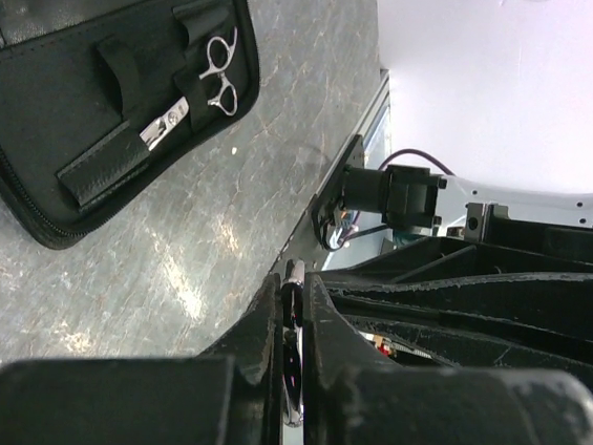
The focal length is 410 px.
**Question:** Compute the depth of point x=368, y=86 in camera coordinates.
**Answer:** Depth: 68.7 centimeters.

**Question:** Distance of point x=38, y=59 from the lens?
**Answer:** It's 18.5 centimeters away.

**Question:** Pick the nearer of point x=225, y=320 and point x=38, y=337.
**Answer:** That would be point x=38, y=337.

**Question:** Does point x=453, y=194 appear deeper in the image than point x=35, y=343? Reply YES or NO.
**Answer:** YES

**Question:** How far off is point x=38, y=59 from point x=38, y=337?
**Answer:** Somewhere around 13.7 centimeters.

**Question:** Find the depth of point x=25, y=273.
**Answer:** I'd estimate 20.1 centimeters.

